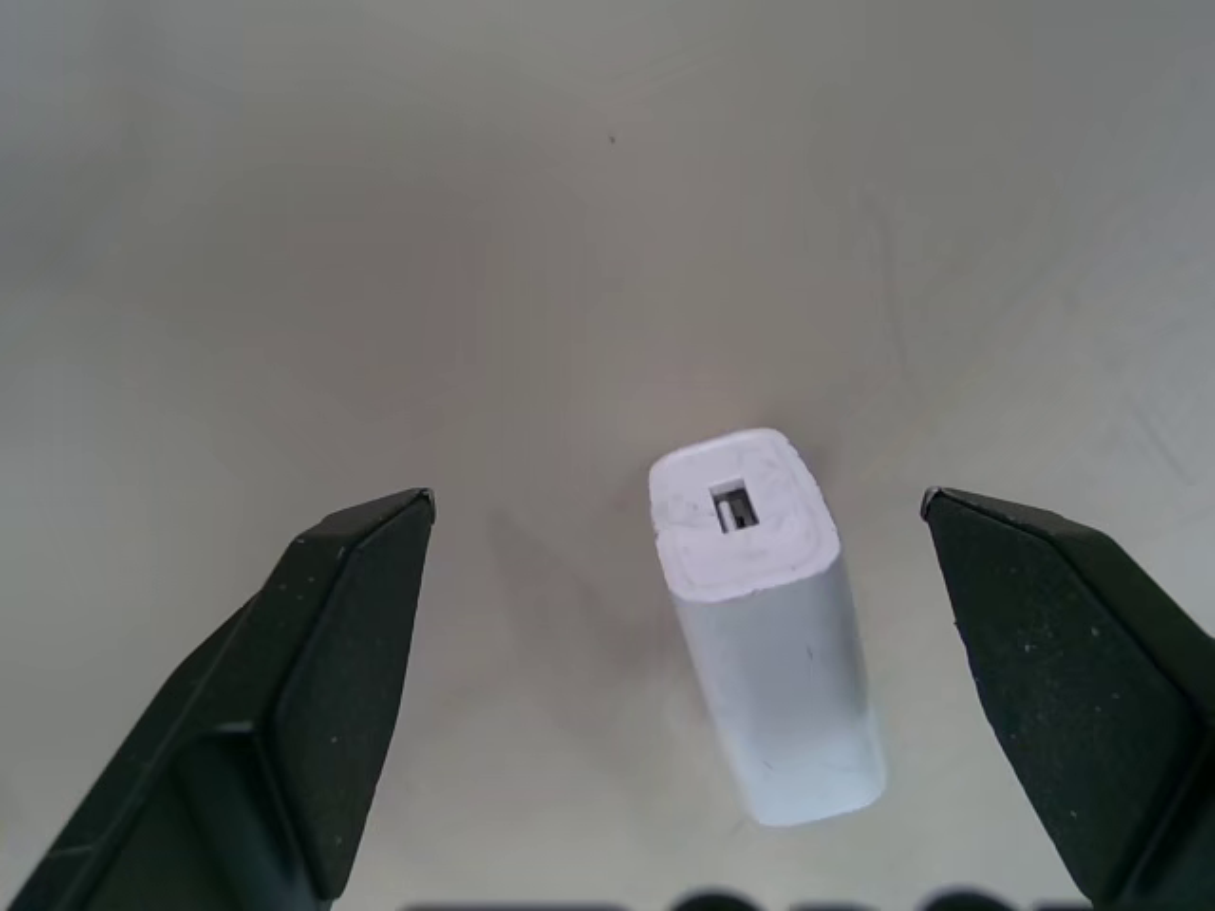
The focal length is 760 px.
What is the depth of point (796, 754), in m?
0.103
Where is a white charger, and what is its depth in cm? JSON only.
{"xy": [748, 539], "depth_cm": 9.6}
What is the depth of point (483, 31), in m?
0.095
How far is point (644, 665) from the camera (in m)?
0.142
